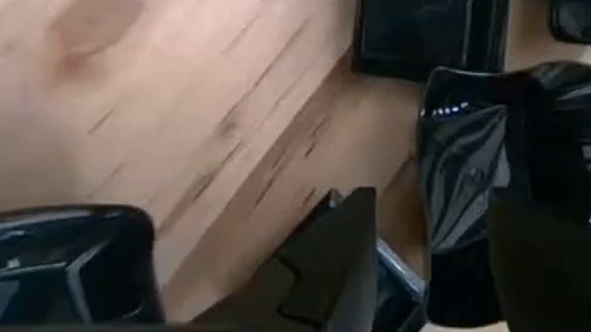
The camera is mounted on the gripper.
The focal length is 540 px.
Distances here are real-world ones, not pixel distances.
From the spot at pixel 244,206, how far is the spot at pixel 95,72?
6.2 centimeters
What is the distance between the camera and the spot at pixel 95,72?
16.9 centimeters
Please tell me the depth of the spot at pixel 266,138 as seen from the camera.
18.6 centimeters
